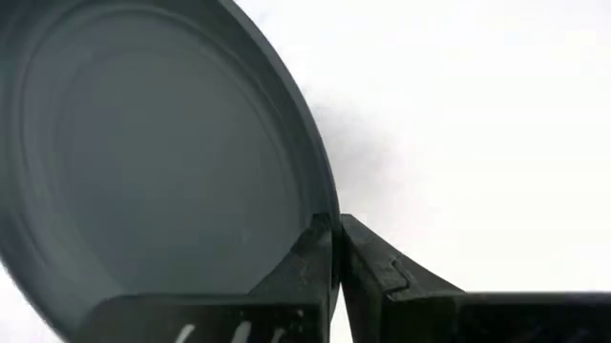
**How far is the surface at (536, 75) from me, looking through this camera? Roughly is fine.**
Approximately 19 centimeters.

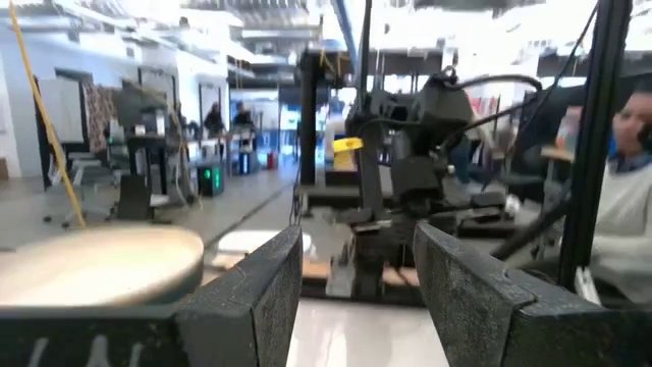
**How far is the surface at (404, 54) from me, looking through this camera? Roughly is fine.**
Approximately 483 centimeters.

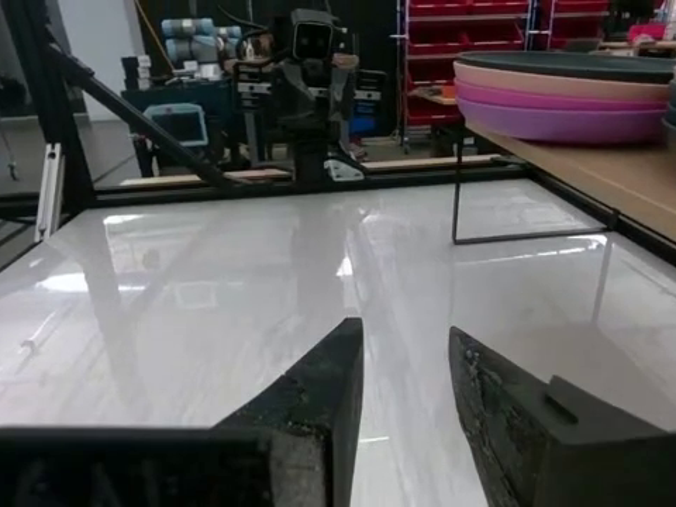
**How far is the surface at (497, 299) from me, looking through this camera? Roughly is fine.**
Approximately 40 centimeters.

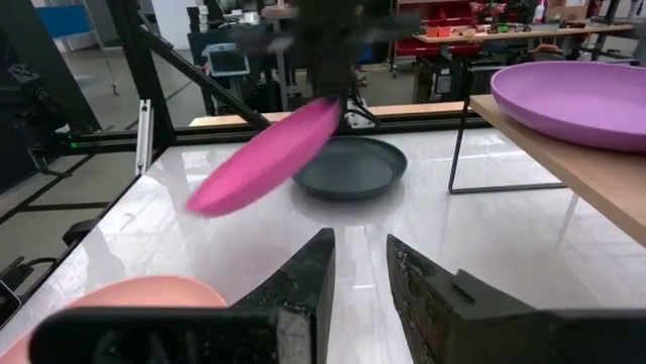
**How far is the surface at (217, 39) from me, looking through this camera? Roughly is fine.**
Approximately 215 centimeters.

